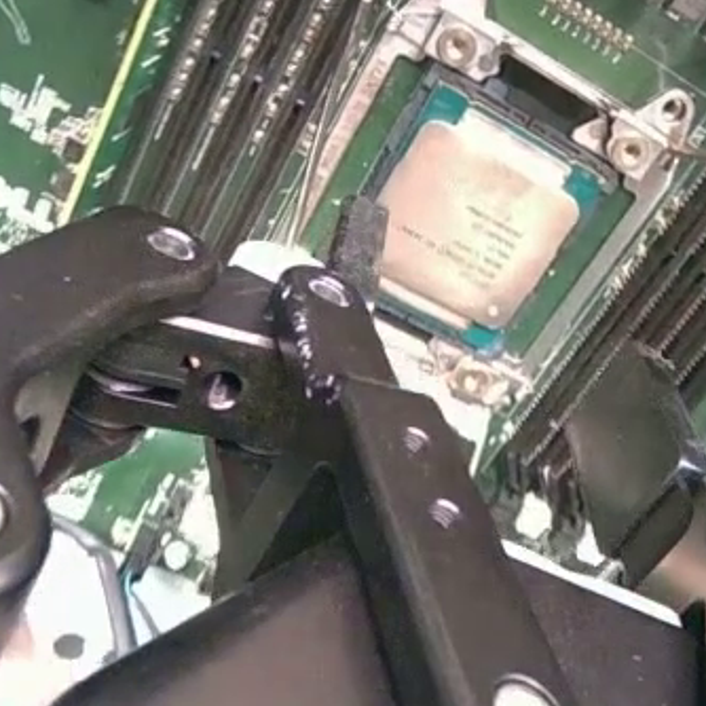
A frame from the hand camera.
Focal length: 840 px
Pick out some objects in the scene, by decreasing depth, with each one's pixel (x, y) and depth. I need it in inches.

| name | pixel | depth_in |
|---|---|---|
| cylindrical capacitor | [176, 554] | 10.1 |
| white connector | [533, 521] | 9.1 |

